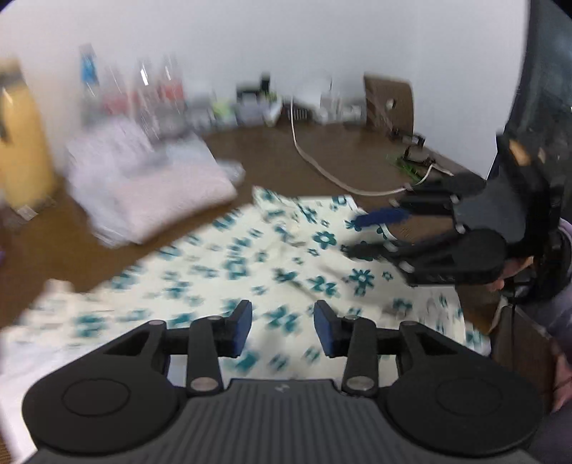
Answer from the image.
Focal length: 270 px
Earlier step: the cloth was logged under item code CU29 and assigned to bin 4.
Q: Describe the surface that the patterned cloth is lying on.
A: A brown tabletop
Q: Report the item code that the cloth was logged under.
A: CU29
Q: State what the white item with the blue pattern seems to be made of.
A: It seems to be made of soft, thin fabric.
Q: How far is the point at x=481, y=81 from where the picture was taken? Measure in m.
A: 0.792
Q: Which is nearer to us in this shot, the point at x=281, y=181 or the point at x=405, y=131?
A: point at x=281, y=181
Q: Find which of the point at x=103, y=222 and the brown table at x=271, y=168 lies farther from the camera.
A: brown table at x=271, y=168
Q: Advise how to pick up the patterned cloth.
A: Pinch an edge and lift gently
